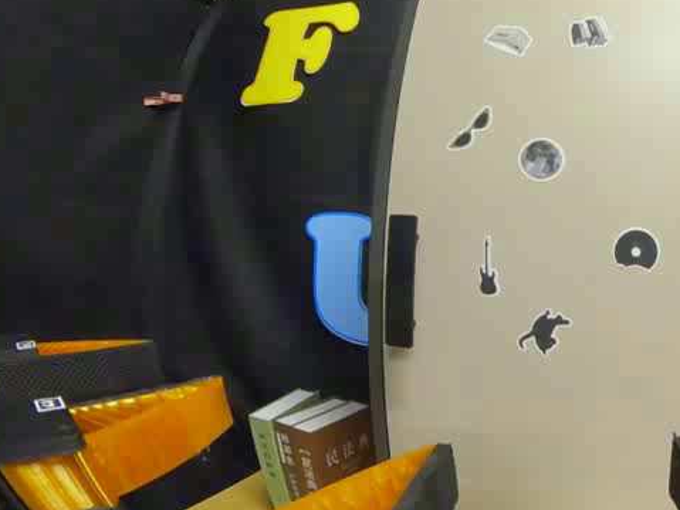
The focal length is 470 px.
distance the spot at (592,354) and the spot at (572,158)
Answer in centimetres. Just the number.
20.6

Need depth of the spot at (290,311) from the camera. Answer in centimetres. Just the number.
104.2

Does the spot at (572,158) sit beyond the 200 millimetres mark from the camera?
yes

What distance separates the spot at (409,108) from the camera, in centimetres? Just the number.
44.1

